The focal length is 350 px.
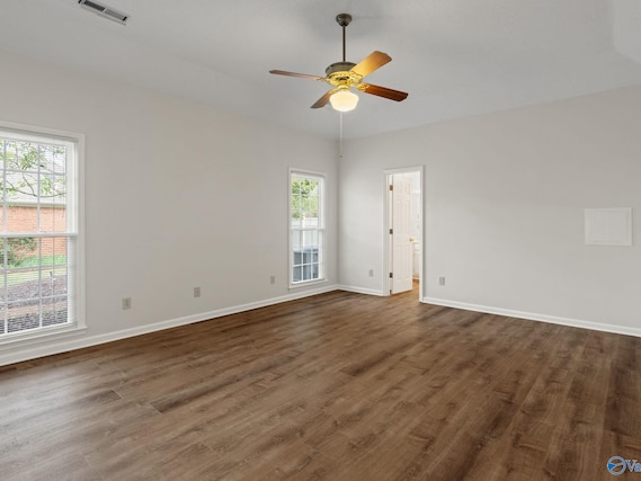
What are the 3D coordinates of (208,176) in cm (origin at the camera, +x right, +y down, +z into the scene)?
(-152, -87, 478)

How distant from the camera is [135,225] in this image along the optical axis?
4081mm

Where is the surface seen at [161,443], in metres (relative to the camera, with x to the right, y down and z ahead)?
(-0.94, 1.20, 2.07)

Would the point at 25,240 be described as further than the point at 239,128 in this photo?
No

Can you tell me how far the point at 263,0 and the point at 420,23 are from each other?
143 cm

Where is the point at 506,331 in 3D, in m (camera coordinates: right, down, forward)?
(2.24, 1.10, 4.30)

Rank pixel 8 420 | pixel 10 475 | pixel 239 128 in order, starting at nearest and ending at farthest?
pixel 10 475, pixel 8 420, pixel 239 128

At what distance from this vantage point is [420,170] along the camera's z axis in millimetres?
5783

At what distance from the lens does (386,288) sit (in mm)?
6374

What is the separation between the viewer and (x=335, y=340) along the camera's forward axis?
3.95 metres

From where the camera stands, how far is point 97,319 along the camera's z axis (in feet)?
12.4

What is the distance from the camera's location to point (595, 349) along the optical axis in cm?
369

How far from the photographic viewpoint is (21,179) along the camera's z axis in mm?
3338

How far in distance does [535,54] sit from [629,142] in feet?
5.06

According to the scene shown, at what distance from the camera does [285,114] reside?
546 cm

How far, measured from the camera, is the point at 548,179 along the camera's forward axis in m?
4.65

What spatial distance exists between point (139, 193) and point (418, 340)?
3622mm

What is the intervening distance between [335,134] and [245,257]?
2.88m

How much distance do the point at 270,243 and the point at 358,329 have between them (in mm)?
2089

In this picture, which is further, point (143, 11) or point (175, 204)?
point (175, 204)

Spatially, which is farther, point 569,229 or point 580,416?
point 569,229

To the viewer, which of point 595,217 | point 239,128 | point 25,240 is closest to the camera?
point 25,240

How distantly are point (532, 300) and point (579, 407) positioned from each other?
256cm
